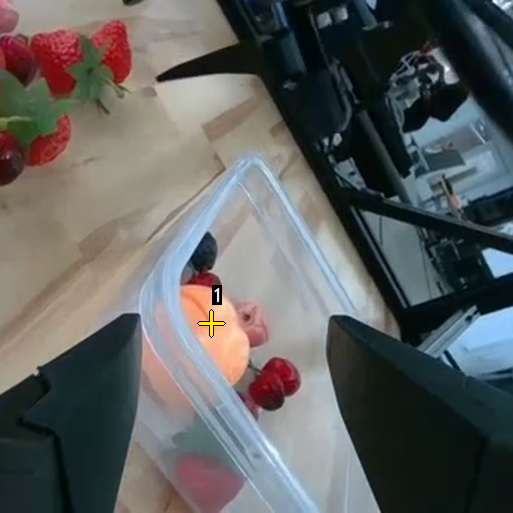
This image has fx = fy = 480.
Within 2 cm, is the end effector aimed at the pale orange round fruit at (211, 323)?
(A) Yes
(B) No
B
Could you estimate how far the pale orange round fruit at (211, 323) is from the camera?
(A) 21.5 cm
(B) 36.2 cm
A
